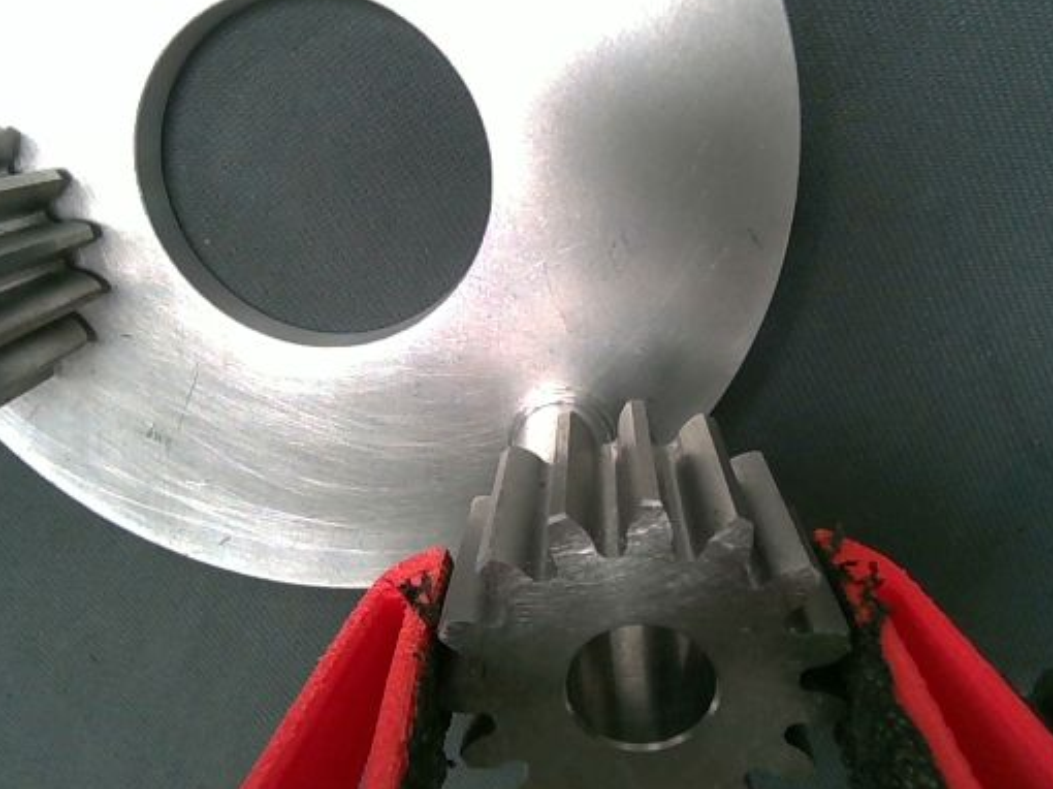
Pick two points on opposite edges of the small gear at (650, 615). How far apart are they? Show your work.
Actual size ~ 3.9 cm
Opposite edges: (443, 635), (833, 598)
Size in the image = sqrt((833 - 443)**2 + (635 - 598)**2) = 392 px
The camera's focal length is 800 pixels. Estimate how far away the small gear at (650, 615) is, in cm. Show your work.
Distance = focal length * actual size / size in the image = 800 * 3.9 / 392 = 8.0 cm
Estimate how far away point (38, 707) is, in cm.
15.2
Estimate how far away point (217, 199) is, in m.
0.119
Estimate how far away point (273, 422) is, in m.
0.124
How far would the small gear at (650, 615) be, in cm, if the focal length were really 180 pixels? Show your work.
Distance = focal length * actual size / size in the image = 180 * 3.9 / 392 = 1.8 cm
